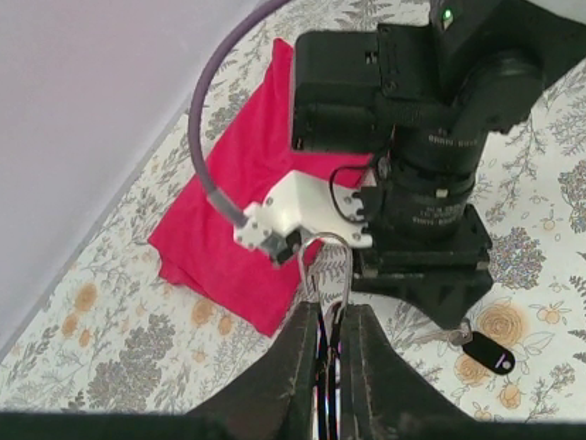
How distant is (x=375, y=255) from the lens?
13.92 inches

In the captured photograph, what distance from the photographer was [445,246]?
1.170ft

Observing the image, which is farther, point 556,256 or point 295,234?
point 556,256

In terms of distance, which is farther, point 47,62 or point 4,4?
point 47,62

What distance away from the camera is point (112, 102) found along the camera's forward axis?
29.45 inches

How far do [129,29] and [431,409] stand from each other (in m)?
0.730

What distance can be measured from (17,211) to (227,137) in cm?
29.0

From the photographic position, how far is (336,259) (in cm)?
55.7

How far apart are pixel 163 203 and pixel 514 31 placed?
56.5 centimetres

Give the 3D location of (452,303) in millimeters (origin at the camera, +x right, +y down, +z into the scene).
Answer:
(115, 60, 388)

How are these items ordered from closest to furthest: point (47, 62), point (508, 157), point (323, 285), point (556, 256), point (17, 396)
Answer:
point (556, 256) < point (508, 157) < point (323, 285) < point (47, 62) < point (17, 396)

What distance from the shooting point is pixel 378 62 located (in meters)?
0.285

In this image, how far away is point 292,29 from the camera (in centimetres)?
72.7

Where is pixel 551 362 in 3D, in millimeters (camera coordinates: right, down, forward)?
(204, 113, 414)

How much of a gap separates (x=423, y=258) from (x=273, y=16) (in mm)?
514

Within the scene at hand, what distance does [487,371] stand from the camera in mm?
437

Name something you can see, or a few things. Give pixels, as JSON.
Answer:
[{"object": "keyring", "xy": [333, 269]}]

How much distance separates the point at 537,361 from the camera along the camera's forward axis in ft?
1.375
